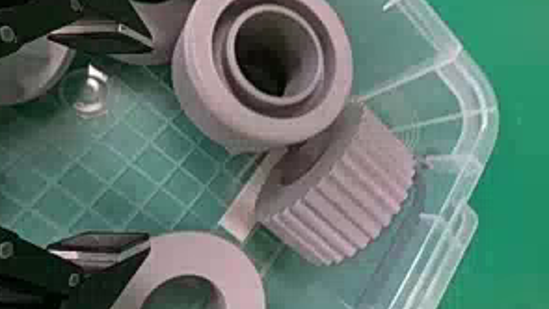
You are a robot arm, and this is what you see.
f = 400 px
Ignore everything else; how wide is the toothed gear? Give it in millimetres.
Answer: 96 millimeters.
I want to know how far the toothed gear is from the camera. Give it in millimetres.
Answer: 235 millimeters.
